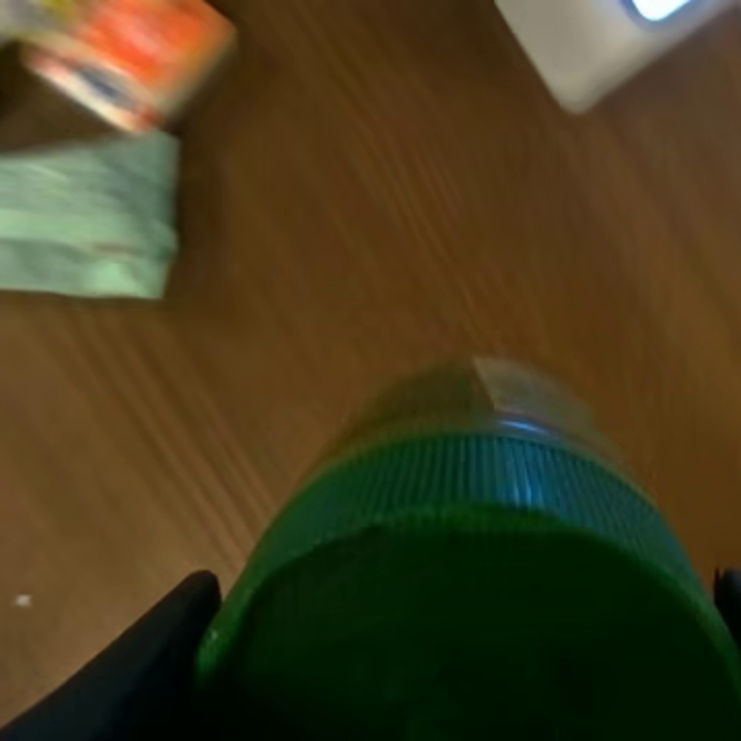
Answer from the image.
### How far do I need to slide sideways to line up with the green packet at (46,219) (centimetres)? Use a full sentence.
The left/right gap between the gripper fingers and the green packet at (46,219) measures 18 cm left.

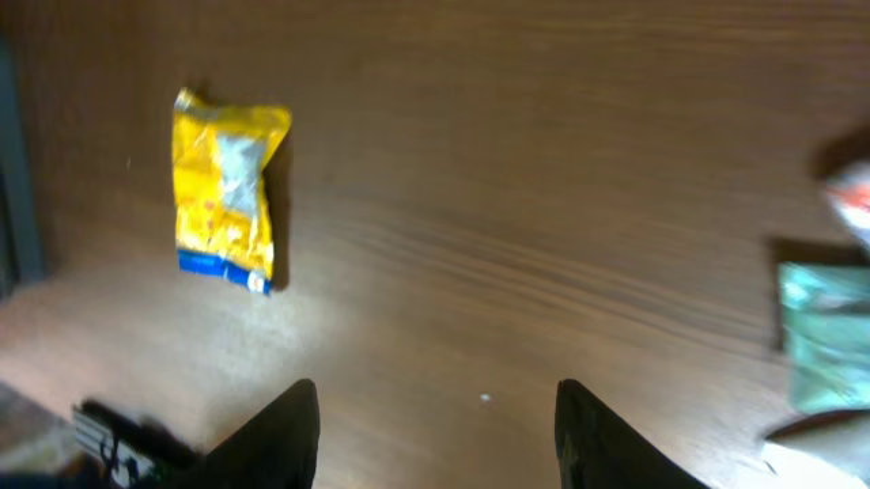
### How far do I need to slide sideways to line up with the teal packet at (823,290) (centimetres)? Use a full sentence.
The left/right gap between the gripper fingers and the teal packet at (823,290) measures 20 cm right.

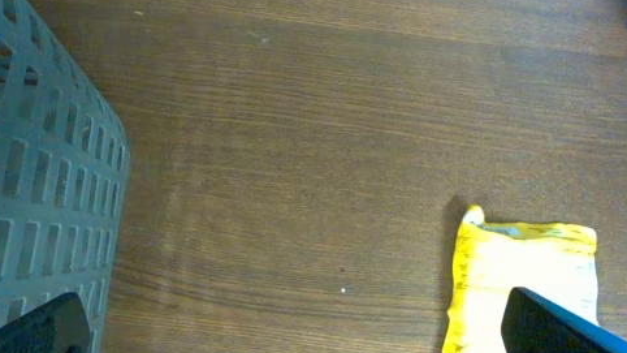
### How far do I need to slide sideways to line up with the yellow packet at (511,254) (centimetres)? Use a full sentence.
The left/right gap between the gripper fingers and the yellow packet at (511,254) measures 18 cm right.

